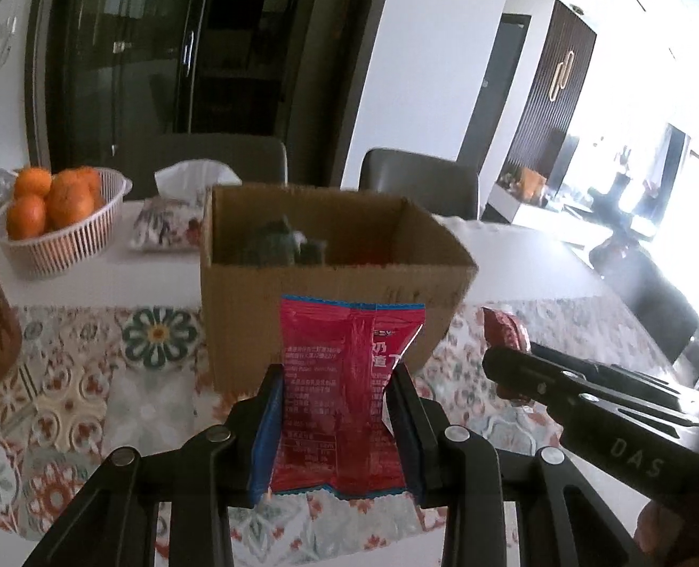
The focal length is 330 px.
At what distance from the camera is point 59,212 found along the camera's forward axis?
300 millimetres

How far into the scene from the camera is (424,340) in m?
0.320

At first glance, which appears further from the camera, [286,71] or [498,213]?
[498,213]

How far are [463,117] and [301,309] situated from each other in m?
1.675

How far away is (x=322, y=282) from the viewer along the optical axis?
0.744 feet

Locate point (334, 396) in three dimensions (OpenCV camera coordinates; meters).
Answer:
(-0.005, 0.039, 0.109)

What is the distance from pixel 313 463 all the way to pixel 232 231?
28.0cm

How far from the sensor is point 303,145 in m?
1.562

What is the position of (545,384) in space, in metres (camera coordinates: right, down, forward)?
(0.082, 0.041, 0.115)

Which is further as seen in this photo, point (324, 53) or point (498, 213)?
point (498, 213)

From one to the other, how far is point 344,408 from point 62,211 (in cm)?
44.6

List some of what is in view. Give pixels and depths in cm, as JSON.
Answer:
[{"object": "tissue pack", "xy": [170, 227], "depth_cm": 41.0}, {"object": "open cardboard box", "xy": [244, 319], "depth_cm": 22.8}, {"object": "pink-red snack packet", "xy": [346, 397], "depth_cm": 10.9}]

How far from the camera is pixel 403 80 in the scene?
124.7 cm

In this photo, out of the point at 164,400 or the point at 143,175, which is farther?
the point at 143,175

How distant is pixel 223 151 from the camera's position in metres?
0.566

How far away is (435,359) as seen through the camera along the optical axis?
393 millimetres

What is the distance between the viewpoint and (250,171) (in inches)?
23.37

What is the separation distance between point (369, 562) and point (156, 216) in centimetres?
48.7
